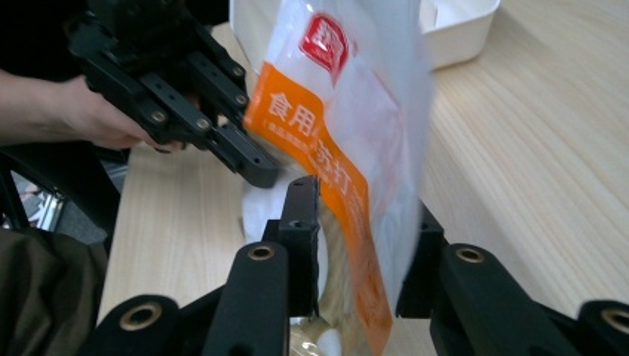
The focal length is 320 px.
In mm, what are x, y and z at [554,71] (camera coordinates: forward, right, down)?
(285, 214, -94)

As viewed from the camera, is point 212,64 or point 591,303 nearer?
point 591,303

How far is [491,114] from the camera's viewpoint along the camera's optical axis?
271 millimetres

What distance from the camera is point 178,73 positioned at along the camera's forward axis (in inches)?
8.06

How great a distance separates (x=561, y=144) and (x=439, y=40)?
129mm

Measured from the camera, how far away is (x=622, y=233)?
0.196m

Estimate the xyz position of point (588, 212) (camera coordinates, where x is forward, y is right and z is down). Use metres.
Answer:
(0.207, 0.178, 0.023)

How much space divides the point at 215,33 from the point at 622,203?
486 mm

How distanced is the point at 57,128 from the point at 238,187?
152 mm

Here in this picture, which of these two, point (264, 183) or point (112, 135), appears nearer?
point (264, 183)

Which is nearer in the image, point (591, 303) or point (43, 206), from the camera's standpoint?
point (591, 303)

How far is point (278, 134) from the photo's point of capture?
0.166 metres

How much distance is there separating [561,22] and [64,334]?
22.56 inches

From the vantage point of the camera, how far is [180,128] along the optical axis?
18.4 centimetres

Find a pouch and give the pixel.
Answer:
(349, 140)

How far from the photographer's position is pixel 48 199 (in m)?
1.301

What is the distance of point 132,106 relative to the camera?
0.599 feet

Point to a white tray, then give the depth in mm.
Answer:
[459, 25], 273 mm

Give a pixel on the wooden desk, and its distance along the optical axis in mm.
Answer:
(534, 162), 236 mm

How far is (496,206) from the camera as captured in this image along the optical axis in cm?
22.3
